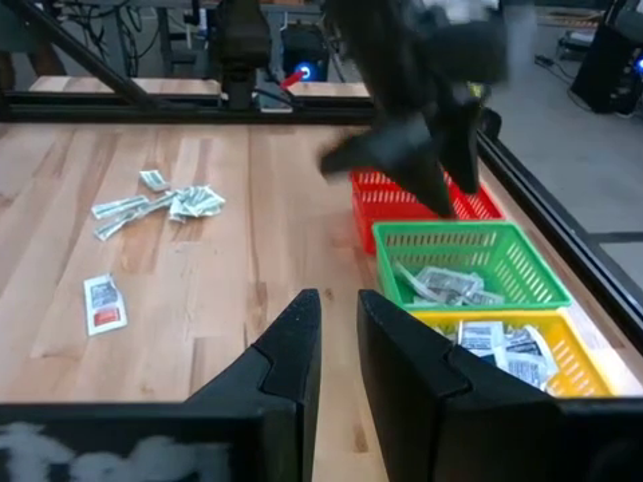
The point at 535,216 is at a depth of 55.6 centimeters.
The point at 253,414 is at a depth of 3.4 centimeters.
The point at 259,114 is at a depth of 69.0 centimeters.
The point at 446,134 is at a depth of 33.9 centimeters.
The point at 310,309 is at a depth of 9.1 centimeters.
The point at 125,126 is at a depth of 65.6 centimeters.
